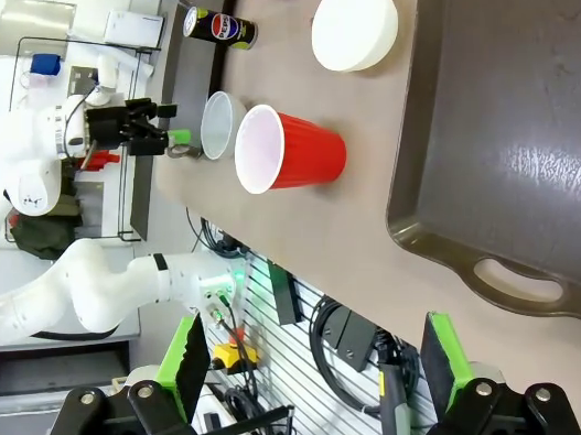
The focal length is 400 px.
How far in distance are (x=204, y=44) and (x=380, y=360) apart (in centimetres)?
67.2

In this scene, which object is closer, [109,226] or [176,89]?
[176,89]

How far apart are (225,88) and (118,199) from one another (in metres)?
3.64

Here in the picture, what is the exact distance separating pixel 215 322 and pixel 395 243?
663mm

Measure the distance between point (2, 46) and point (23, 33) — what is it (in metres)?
0.23

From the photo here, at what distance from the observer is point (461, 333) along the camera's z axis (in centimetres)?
35.0

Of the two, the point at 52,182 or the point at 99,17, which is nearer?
the point at 52,182

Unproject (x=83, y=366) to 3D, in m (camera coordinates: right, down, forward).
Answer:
(-2.460, 1.754, 4.077)

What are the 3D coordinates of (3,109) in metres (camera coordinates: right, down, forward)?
(-2.589, -0.951, 2.860)

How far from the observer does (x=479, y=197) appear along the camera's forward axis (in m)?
0.33

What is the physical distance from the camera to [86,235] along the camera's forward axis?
3.85 metres

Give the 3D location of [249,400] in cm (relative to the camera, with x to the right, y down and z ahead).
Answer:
(-10.0, 43.5, 88.4)

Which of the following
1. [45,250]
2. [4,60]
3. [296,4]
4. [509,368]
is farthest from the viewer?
[45,250]

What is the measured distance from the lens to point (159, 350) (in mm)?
3519

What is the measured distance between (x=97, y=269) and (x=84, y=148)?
31.7cm

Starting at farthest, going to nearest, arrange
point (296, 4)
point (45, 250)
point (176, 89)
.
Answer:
point (45, 250)
point (176, 89)
point (296, 4)

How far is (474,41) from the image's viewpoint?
0.32 meters

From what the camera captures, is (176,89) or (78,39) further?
(78,39)

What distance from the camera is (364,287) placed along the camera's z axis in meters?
0.45

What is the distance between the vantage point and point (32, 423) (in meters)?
2.82

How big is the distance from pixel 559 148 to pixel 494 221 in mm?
88

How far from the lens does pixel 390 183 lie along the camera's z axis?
0.42 meters

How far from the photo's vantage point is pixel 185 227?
3051 millimetres
